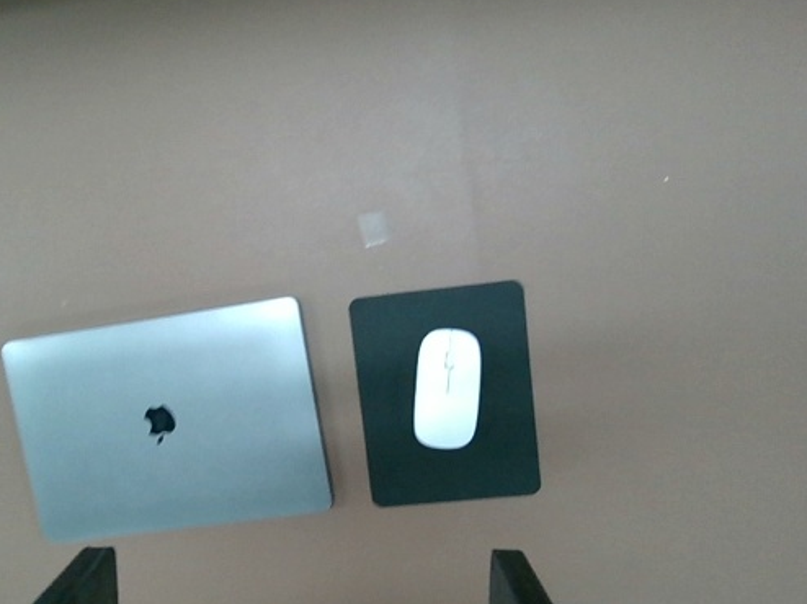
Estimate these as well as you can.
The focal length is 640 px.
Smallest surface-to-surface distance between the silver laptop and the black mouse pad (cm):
3.7
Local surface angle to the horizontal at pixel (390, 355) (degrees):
0
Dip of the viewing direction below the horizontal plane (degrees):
85
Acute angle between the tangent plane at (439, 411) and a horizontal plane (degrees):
10
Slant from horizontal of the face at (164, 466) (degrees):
2
